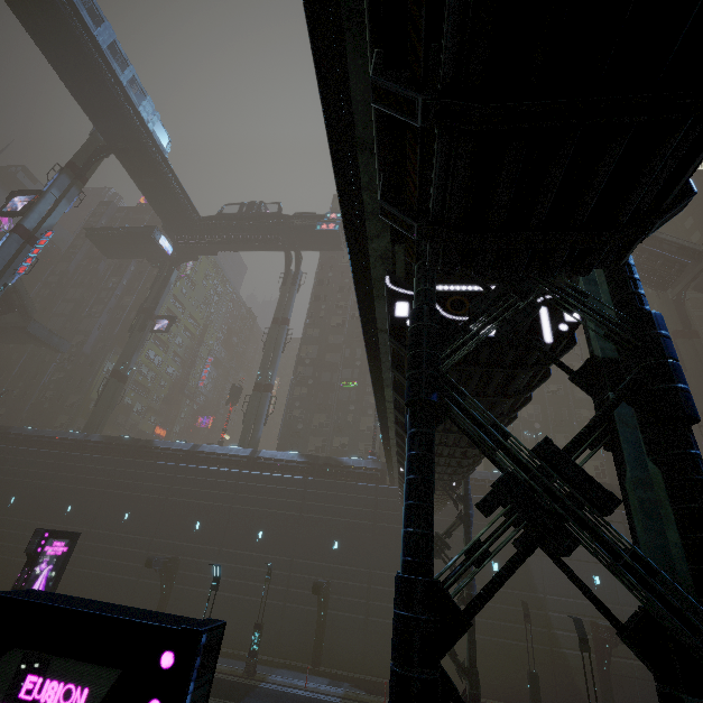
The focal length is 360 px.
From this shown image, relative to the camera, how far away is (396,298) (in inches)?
283

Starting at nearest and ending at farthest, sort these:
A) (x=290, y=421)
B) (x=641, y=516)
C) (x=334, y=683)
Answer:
(x=641, y=516)
(x=334, y=683)
(x=290, y=421)

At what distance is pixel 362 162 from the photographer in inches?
219

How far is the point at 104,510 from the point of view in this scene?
31.3 m

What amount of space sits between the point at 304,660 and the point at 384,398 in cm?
2250

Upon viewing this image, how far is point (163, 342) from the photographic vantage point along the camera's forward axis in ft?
220

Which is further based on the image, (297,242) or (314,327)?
(314,327)

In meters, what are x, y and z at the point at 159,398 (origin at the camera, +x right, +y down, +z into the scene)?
(-35.22, 8.62, 66.10)

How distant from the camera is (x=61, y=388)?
5047cm

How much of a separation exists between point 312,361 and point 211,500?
2153 centimetres

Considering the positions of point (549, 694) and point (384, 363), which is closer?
point (384, 363)

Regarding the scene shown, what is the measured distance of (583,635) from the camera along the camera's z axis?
46.3 ft

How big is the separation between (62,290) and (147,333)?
97.0ft

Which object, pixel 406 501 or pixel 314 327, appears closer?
pixel 406 501

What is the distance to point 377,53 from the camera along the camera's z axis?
3535 mm

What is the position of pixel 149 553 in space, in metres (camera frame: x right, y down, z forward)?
(-16.21, 16.20, 28.89)

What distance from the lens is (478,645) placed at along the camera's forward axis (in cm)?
2352

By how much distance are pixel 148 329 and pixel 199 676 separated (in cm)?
5057

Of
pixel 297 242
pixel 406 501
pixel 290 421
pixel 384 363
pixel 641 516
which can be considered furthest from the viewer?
pixel 297 242

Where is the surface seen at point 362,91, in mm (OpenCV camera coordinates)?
(148, -3426, 4726)

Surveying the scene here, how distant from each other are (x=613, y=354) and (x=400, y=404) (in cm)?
607

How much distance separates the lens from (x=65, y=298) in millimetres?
59237

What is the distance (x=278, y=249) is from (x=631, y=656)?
165 ft
